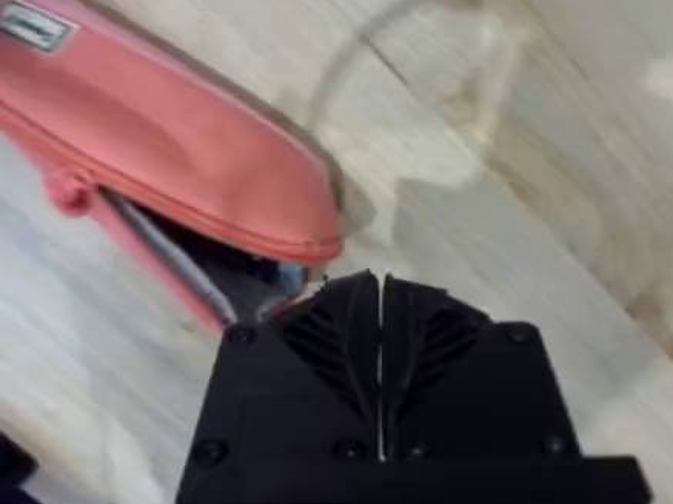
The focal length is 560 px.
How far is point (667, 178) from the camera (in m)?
0.28
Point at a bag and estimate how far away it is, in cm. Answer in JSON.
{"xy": [162, 159], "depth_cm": 23.4}
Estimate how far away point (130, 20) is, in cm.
29.2
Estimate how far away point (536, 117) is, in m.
0.28
